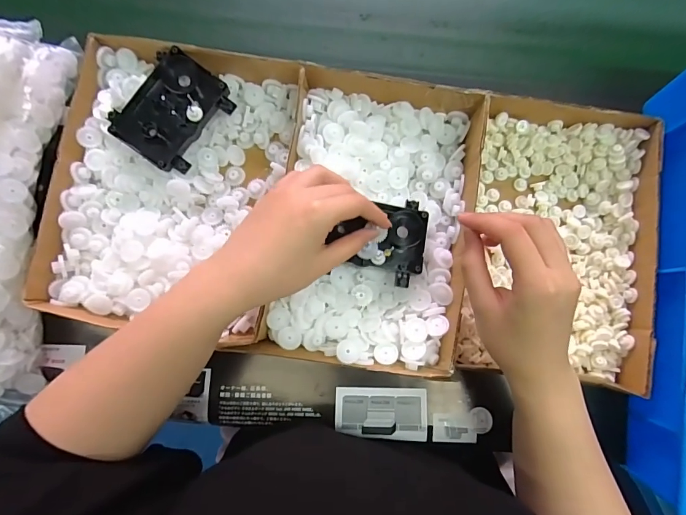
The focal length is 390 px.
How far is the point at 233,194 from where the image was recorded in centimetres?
40.0

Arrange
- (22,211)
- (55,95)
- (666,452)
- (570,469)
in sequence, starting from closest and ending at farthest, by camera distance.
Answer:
(570,469), (666,452), (22,211), (55,95)

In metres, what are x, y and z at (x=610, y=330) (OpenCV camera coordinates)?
(0.250, 0.068, 0.352)

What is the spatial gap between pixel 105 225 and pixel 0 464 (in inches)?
8.02

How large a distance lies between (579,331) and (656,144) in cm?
18.5

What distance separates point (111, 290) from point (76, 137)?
14.4cm

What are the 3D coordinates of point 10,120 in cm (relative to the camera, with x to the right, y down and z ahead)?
(-29.2, -12.1, 36.4)

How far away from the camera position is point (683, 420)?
28.8cm

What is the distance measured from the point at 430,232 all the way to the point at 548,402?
17.9 centimetres

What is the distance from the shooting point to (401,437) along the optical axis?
0.371 m

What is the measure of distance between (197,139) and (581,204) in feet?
1.275

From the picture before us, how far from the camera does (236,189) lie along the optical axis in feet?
1.318

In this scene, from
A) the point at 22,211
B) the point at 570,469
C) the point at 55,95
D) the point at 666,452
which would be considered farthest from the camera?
the point at 55,95

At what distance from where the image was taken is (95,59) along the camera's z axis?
1.236 feet

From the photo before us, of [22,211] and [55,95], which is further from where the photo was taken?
[55,95]

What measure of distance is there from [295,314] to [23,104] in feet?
1.024

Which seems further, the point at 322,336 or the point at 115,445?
the point at 322,336

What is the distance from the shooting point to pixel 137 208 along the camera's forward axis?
15.24 inches

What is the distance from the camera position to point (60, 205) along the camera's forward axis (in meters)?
0.368

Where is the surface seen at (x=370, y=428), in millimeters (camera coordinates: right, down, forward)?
(27, 163, 374)

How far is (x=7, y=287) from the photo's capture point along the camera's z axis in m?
0.355

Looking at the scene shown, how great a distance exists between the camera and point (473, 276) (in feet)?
0.937
